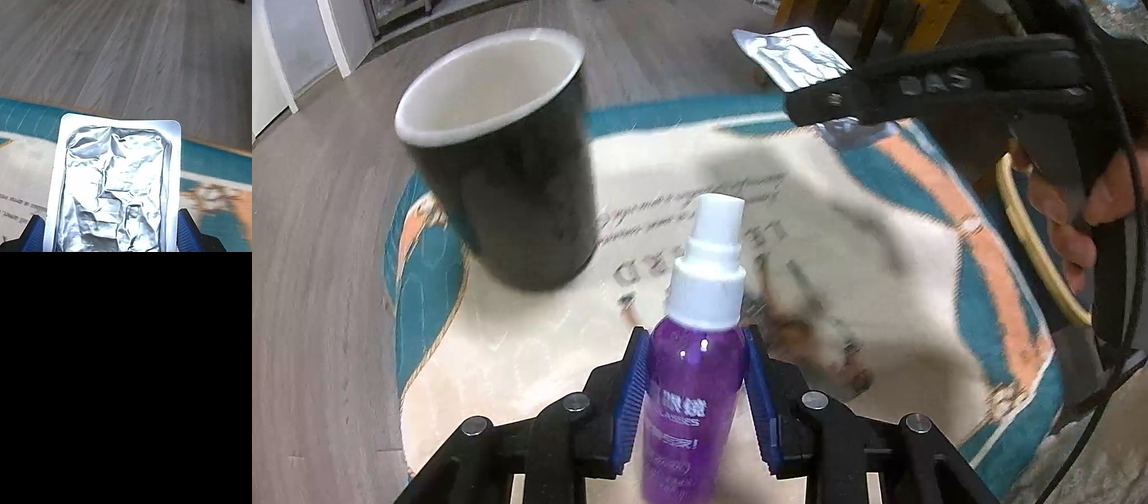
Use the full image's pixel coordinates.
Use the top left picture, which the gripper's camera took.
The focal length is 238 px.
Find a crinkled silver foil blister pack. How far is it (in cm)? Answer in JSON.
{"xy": [112, 207], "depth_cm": 11.1}
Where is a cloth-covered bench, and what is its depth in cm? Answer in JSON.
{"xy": [245, 207], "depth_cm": 20.2}
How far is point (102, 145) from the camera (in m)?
0.123
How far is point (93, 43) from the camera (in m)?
0.692
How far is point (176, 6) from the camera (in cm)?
83.0
